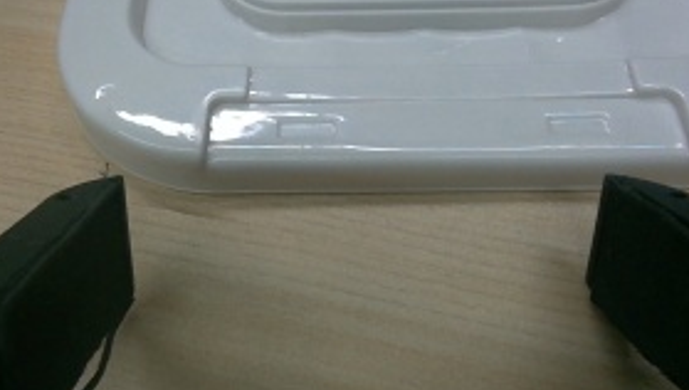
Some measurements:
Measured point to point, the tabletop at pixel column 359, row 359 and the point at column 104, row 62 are 0.080 metres apart.
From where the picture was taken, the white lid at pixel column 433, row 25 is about 0.121 metres away.
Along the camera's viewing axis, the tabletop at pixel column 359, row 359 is 0.098 metres out.
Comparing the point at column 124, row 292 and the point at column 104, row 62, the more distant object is the point at column 104, row 62.
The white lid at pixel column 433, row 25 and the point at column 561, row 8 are 0.029 metres apart.
